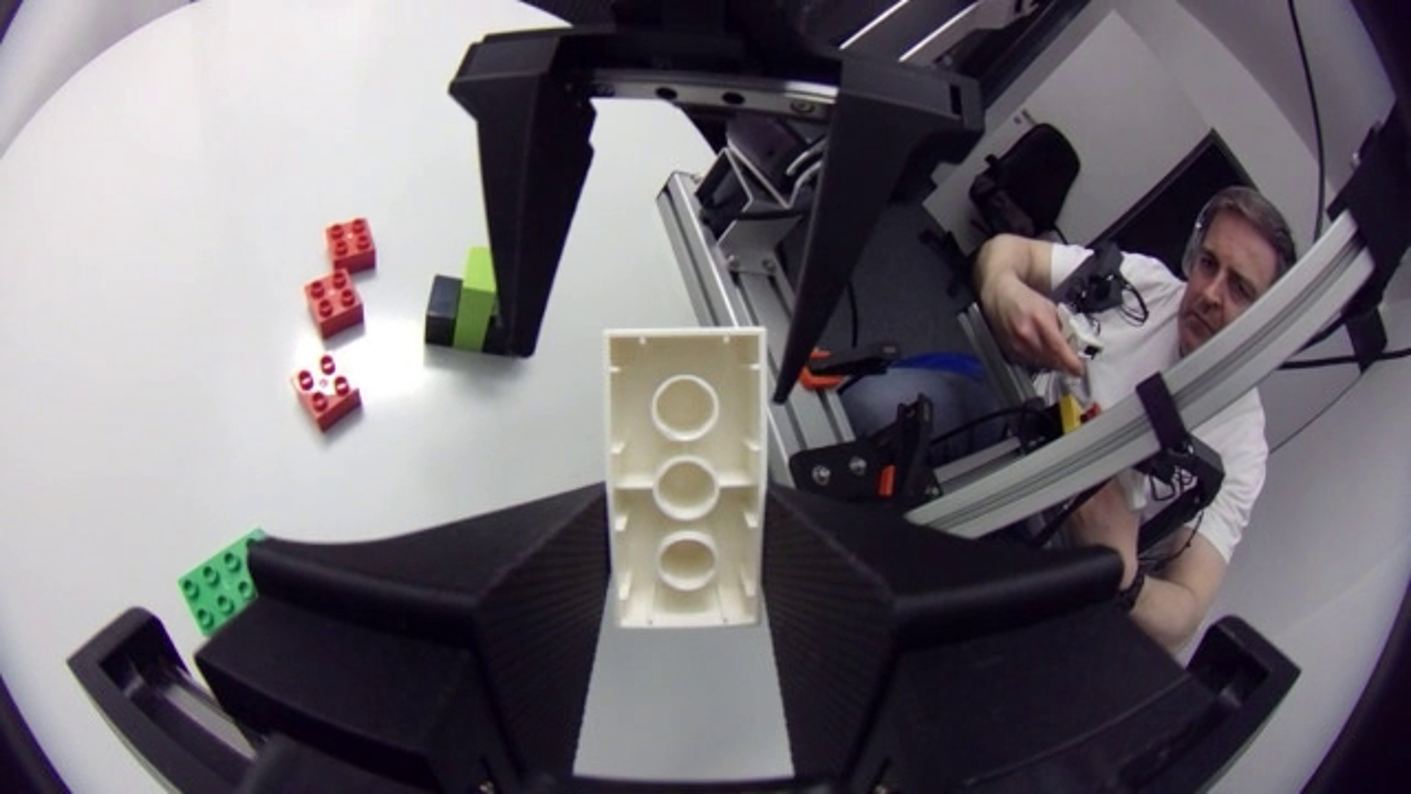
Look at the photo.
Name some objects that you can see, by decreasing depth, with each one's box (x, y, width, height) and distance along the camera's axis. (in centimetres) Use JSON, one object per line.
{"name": "black backpack", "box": [970, 124, 110, 114], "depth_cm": 215.6}
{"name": "red toy brick", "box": [326, 218, 49, 55], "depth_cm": 26.9}
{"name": "lime green toy brick", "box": [452, 247, 44, 104], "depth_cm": 25.8}
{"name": "red toy brick", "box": [304, 271, 60, 69], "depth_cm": 24.7}
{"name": "red toy brick", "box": [293, 353, 69, 79], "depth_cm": 22.1}

